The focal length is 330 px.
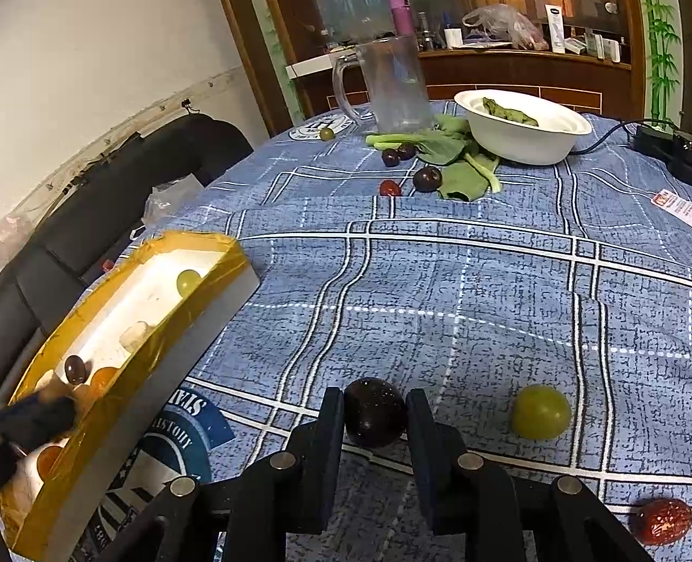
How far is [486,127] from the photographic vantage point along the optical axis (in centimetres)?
27.4

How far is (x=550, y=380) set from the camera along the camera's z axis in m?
0.130

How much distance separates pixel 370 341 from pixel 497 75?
0.975 metres

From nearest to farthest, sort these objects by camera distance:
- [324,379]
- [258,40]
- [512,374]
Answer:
1. [512,374]
2. [324,379]
3. [258,40]

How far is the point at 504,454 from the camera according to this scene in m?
0.114

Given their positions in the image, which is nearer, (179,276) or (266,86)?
(179,276)

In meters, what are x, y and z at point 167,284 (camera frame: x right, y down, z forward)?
(-0.179, 0.000, 0.297)

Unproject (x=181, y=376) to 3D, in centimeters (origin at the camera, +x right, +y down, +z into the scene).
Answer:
(-11.1, 6.1, 19.5)

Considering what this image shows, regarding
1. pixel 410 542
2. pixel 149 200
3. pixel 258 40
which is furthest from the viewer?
pixel 258 40

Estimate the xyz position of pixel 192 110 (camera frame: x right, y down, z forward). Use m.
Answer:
(-0.632, -0.707, 1.119)

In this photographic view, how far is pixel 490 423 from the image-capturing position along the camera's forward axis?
0.127 metres

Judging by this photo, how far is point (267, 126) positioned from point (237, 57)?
19.18 inches

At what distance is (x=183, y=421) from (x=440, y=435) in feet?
0.525

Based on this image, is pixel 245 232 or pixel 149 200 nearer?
pixel 245 232

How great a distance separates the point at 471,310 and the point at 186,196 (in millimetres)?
769

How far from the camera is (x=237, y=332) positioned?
217 millimetres

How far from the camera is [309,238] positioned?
10.49 inches

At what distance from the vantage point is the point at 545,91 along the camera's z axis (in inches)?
28.52

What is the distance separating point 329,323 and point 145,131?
1408 millimetres

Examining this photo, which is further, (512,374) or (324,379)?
(324,379)

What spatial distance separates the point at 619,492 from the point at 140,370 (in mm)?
253

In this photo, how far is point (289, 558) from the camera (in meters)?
0.101

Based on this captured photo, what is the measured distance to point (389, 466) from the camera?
0.125 m
